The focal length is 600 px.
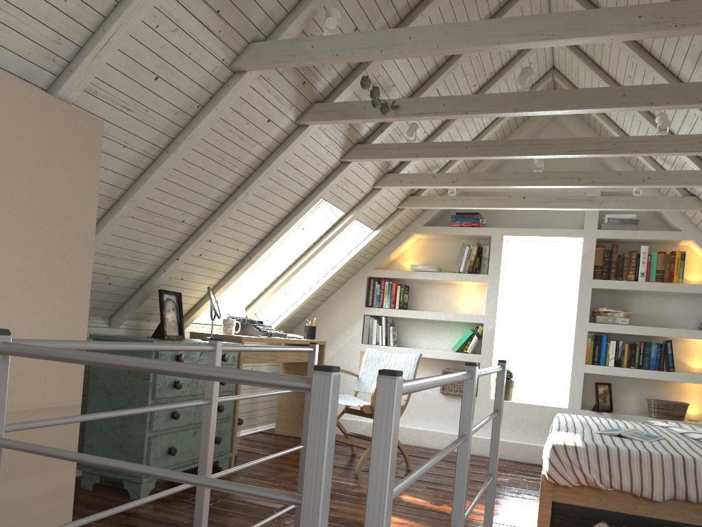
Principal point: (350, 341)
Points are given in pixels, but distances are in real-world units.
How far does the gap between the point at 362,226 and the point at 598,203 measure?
1.72 m

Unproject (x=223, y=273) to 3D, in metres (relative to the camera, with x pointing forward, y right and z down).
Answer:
(3.75, -0.79, -0.43)

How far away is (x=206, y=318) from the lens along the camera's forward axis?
4285 mm

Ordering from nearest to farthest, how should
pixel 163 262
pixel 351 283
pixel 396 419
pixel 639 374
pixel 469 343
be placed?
1. pixel 396 419
2. pixel 163 262
3. pixel 639 374
4. pixel 469 343
5. pixel 351 283

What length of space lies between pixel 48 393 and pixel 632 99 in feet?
8.02

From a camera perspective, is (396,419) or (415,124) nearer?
(396,419)

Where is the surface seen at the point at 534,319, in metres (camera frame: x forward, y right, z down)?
(5.11, 1.56, -0.19)

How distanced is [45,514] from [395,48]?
2001mm

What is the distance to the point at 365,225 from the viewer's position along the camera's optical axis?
15.6ft

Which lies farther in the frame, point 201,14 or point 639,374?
point 639,374

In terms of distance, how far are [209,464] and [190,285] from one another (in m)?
1.94

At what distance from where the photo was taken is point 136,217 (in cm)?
277

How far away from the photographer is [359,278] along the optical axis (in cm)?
528

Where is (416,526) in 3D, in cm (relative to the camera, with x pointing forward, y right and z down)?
(284, 31, 87)

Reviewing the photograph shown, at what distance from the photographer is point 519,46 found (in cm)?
200

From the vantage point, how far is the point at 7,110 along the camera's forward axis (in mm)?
1764

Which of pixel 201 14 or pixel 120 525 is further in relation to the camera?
pixel 120 525

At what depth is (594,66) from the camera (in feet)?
11.9

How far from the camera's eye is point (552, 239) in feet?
15.9

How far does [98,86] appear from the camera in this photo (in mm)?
2064

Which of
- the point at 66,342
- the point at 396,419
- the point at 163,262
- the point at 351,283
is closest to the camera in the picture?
the point at 396,419

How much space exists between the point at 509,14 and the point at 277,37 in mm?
1569

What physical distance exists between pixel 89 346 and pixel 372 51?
4.80 ft
